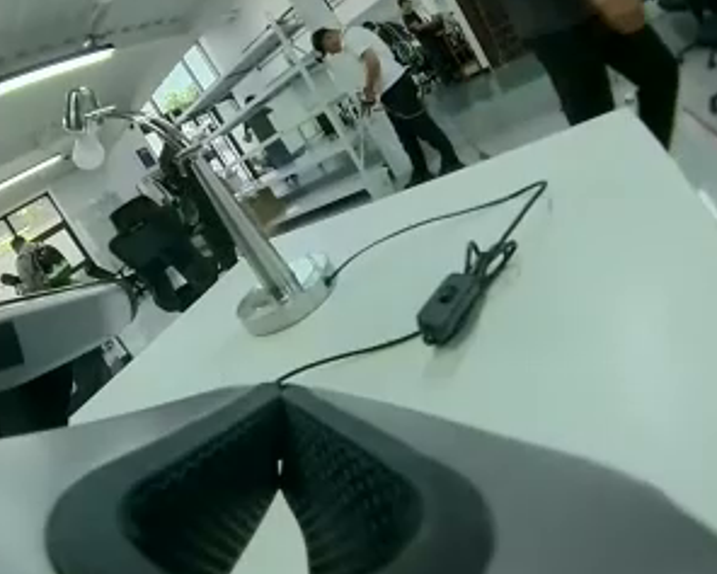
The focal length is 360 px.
In camera coordinates, the surface at [454, 381] has a depth of 0.264 m.
Relative to the camera, the surface at [558, 146] sits at a depth of 0.452 m.
The distance from the camera to the surface at [313, 274] comes out to 0.460 m.
The camera sees the surface at [495, 342] at a depth of 0.272 m.
The distance from the surface at [1, 124] to the surface at [495, 342] is 4.802 m.
The range from the camera to the surface at [1, 124] is 2.507 m.
The distance from the camera to the surface at [507, 371] comes out to 0.247 m.
